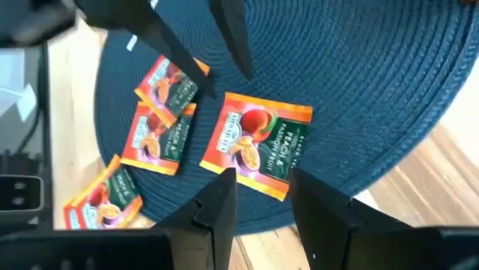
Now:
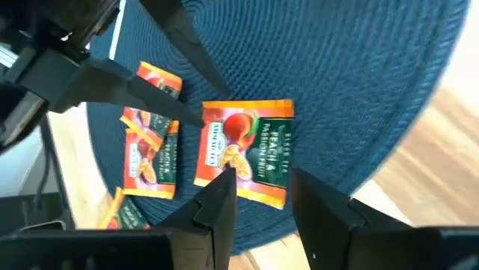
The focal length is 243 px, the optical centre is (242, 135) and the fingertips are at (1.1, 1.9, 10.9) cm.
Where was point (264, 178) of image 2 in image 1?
[271, 171]
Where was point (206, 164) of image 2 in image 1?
[216, 149]
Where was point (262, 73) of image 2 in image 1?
[287, 80]
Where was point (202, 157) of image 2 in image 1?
[213, 142]
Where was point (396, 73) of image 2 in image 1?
[406, 106]
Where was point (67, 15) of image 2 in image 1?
out of view
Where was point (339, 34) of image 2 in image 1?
[364, 63]
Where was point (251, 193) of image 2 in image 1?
[255, 184]
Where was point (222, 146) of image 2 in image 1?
[236, 136]
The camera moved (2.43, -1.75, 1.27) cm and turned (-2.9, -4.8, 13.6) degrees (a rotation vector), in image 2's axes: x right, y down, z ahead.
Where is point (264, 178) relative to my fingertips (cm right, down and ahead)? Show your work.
Match in image 1: (271, 171)
Lens distortion: small
With the camera's turn undone = (271, 171) rotated by (2.9, 4.8, -13.6) degrees = (298, 149)
Shift in x = 298 - 264 = 34 px
Pixels from centre = 298 - 242 = 56 px
Depth = (focal length · move right - pixels from centre · move ahead) / shift = (243 · 2.43 - 56 · 1.27) / 34 = (590.49 - 71.12) / 34 = 519.37 / 34 = 15.3 cm
Right of the camera = (x - centre x) · depth / focal length = (264 - 242) · 15.3 / 243 = 1.4 cm
Down from the camera = (y - centre y) · depth / focal length = (178 - 135) · 15.3 / 243 = 2.7 cm
From the fingertips = (right, down, depth) - fingertips = (1.4, 2.7, 15.3) - (1.1, 1.9, 10.9) = (0.3, 0.8, 4.4) cm
Between the fingers? no
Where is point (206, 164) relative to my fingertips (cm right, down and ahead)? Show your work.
Match in image 1: (216, 149)
Lens distortion: small
With the camera's turn undone = (216, 149) rotated by (2.9, 4.8, -13.6) degrees = (239, 140)
Shift in x = 239 - 206 = 33 px
Pixels from centre = 239 - 242 = -3 px
Depth = (focal length · move right - pixels from centre · move ahead) / shift = (243 · 2.43 - (-3) · 1.27) / 33 = (590.49 - (-3.81)) / 33 = 594.3 / 33 = 18.0 cm
Right of the camera = (x - centre x) · depth / focal length = (206 - 242) · 18.0 / 243 = -2.7 cm
Down from the camera = (y - centre y) · depth / focal length = (164 - 135) · 18.0 / 243 = 2.1 cm
From the fingertips = (right, down, depth) - fingertips = (-2.7, 2.1, 18.0) - (1.1, 1.9, 10.9) = (-3.8, 0.2, 7.1) cm
Between the fingers? no
